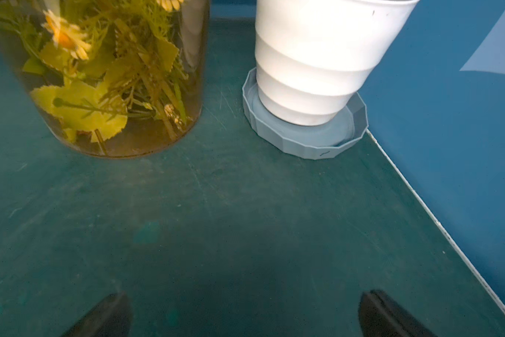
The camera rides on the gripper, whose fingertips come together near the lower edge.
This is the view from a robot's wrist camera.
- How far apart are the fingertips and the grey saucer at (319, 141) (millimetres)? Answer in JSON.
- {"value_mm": 204}
